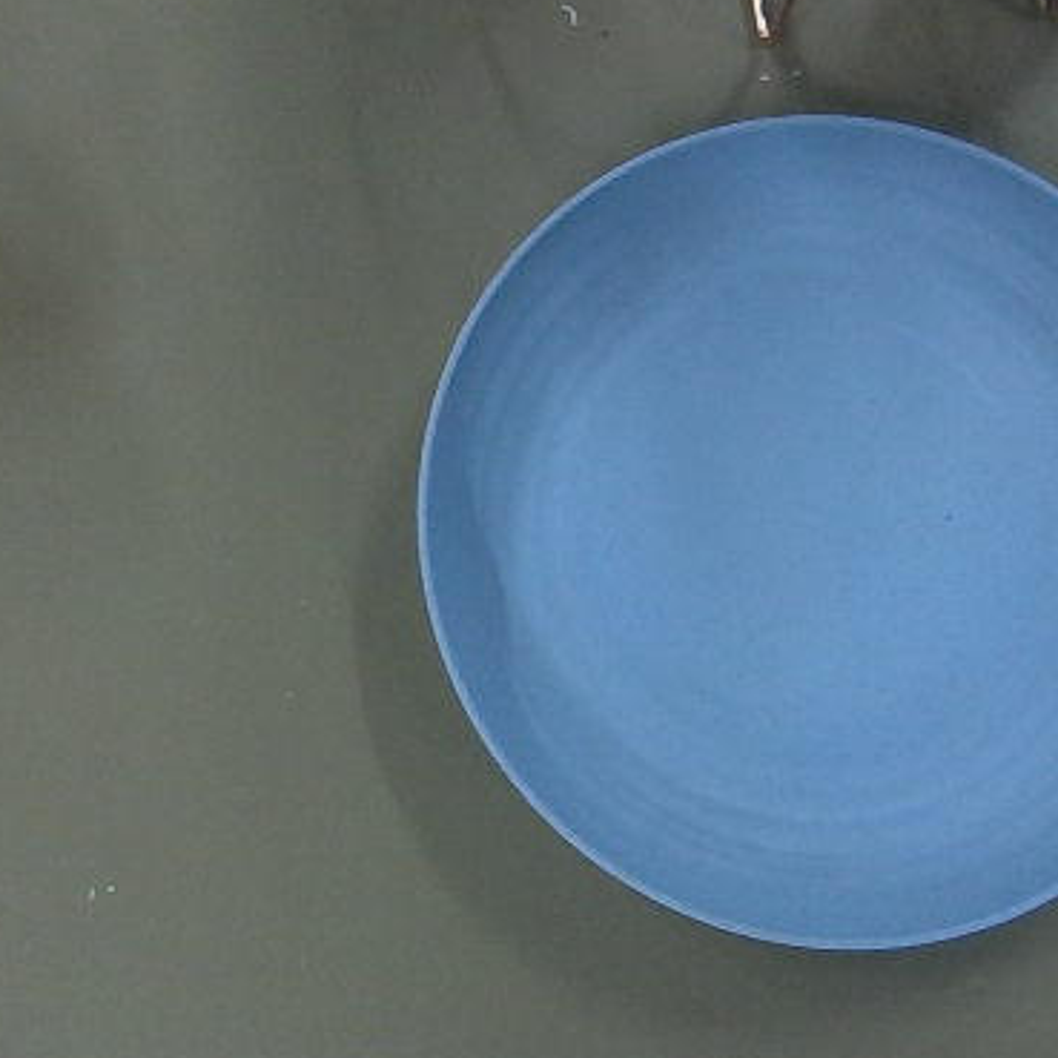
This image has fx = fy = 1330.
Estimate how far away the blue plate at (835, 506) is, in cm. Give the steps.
Physical size ≈ 22.6 cm
Edges: (835, 118), (835, 947)
Apparent size = 947 - 118 = 829 px
Distance from the camera = focal length × physical size / apparent size = 1330 × 22.6 / 829 = 36.3 cm
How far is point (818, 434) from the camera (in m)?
0.38
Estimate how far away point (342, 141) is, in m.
0.39
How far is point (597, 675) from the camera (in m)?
0.37
